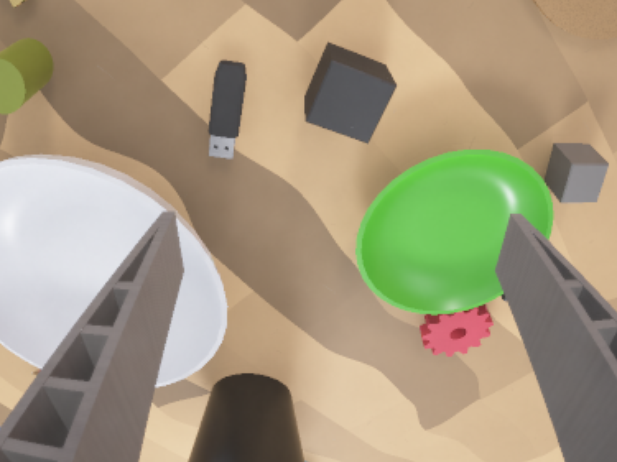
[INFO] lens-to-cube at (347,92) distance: 19 centimetres
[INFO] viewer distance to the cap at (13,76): 18 centimetres
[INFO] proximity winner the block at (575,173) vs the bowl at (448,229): the block
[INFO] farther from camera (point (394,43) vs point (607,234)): point (607,234)
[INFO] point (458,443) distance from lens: 43 centimetres
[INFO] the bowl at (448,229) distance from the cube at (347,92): 11 centimetres
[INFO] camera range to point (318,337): 33 centimetres
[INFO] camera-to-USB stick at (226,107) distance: 22 centimetres
